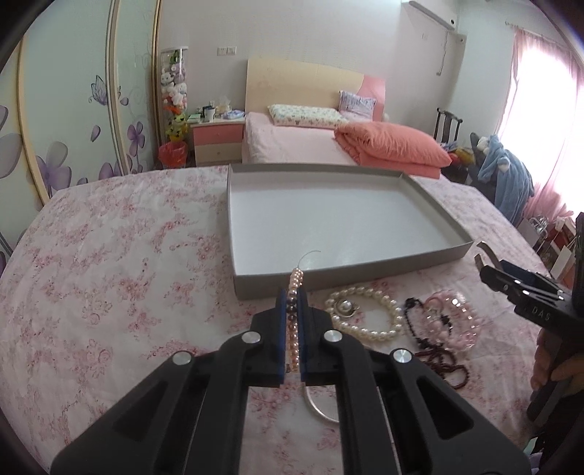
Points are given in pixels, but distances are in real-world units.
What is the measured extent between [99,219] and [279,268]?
282 millimetres

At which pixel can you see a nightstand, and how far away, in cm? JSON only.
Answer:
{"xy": [216, 140], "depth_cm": 173.1}

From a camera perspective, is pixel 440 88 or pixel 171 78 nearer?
pixel 171 78

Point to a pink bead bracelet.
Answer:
(458,321)

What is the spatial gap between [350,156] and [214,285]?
53.34 inches

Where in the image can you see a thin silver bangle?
[317, 409]

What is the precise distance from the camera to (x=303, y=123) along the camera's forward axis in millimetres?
1656

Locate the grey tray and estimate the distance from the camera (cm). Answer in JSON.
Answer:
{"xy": [365, 264], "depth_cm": 19.5}

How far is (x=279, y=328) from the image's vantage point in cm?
8.1

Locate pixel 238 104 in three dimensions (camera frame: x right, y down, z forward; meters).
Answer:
(-0.510, -1.297, 1.862)

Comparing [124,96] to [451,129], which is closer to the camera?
[124,96]

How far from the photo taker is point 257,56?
5.131 ft

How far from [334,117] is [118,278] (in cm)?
199.6

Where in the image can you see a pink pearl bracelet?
[294, 288]

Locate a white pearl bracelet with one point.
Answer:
[379, 331]

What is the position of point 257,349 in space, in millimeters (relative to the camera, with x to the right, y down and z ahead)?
(-12, 38, 70)

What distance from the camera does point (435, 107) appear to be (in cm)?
222.4

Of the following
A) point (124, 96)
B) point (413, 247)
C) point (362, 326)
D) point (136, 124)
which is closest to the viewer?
point (362, 326)

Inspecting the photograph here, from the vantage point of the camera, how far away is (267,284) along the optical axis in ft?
0.595

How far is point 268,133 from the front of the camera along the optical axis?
4.801 feet

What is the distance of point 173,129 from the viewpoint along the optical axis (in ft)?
5.450

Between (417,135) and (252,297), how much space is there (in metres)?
1.527

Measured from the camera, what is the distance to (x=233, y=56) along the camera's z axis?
1511 millimetres
